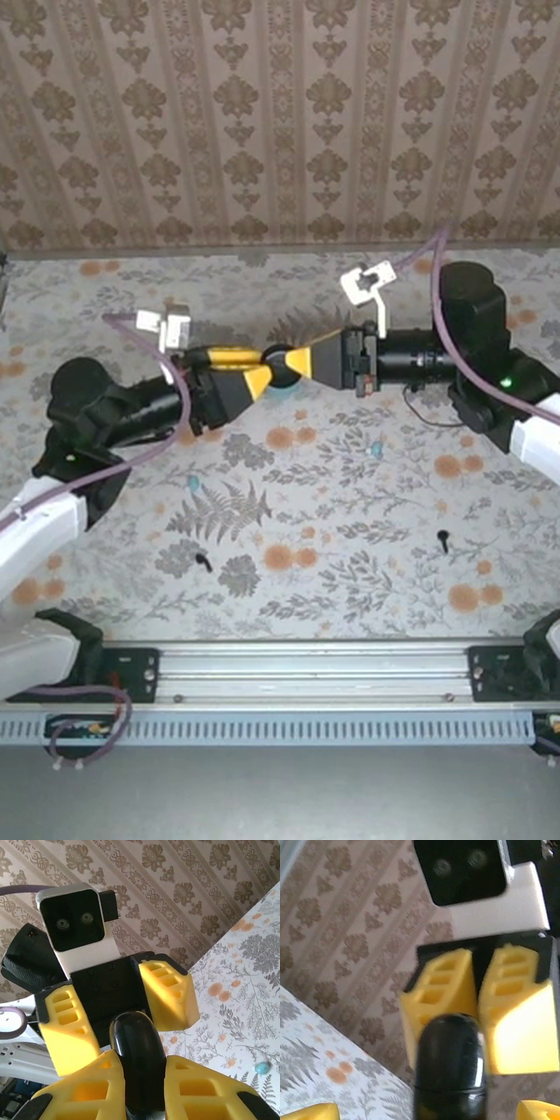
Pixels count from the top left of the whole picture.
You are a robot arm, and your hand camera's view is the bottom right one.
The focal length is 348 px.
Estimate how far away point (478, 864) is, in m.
0.165
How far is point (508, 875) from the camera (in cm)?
16.8
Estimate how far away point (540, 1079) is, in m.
0.754
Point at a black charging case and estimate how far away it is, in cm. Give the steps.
Position in the image: (450, 1088)
Endpoints: (413, 1100), (486, 1100)
Apparent size = 486 - 413 = 73 px
True size ≈ 1.9 cm
Depth = focal length * true size / apparent size = 348 * 1.9 / 73 = 9.1 cm
